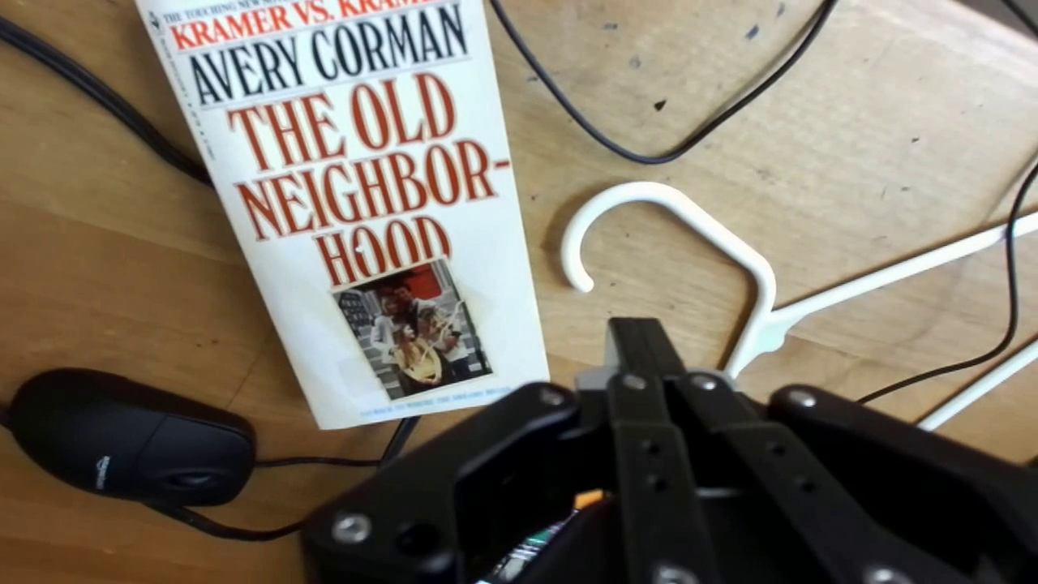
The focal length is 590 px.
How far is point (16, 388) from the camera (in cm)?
27.8
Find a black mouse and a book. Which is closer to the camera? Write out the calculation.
Black mouse: at (135, 438), depth: about 26.3 cm
Book: at (364, 203), depth: about 21.9 cm
Depths: 21.9 < 26.3
Closer to the camera: book
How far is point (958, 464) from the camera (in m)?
0.100
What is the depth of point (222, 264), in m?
0.252
